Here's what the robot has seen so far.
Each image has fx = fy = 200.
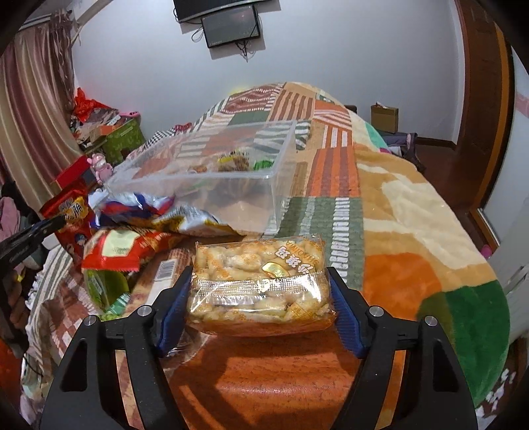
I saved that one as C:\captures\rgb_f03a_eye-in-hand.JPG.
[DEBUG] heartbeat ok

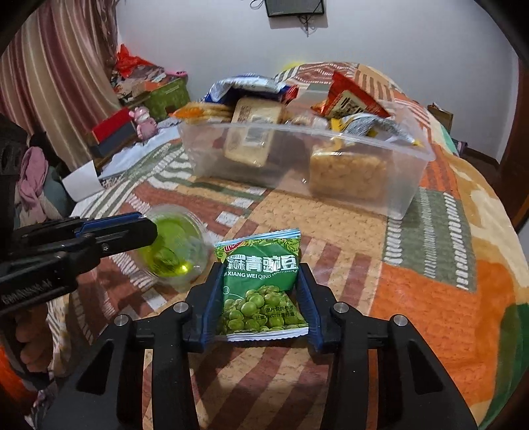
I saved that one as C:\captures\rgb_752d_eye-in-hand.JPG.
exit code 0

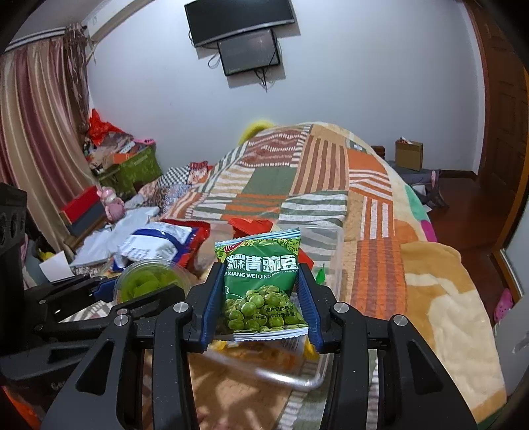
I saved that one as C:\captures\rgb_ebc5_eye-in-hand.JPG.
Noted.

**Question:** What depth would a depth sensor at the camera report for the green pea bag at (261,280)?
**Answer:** 11 cm

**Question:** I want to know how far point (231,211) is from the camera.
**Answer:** 41 cm

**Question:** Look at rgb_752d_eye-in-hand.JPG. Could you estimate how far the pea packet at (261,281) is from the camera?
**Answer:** 11 cm

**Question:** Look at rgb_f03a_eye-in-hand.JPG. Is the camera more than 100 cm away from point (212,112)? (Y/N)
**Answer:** N

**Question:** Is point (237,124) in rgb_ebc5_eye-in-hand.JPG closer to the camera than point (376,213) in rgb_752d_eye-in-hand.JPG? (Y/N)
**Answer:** N

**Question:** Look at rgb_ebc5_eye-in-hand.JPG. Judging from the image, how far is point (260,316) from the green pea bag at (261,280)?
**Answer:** 2 cm

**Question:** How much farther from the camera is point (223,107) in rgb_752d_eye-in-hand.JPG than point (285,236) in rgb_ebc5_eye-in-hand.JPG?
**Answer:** 7 cm

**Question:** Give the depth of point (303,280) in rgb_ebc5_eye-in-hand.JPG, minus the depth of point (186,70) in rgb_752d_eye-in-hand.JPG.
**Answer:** -130 cm

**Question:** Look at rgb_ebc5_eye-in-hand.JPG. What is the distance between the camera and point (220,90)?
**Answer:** 129 cm

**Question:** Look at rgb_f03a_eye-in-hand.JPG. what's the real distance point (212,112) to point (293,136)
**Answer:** 53 cm

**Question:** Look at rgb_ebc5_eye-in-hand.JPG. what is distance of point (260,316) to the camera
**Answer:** 9 cm

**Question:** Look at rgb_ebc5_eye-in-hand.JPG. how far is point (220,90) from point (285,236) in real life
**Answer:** 155 cm

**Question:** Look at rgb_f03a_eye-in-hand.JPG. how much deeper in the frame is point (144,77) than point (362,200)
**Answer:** 104 cm

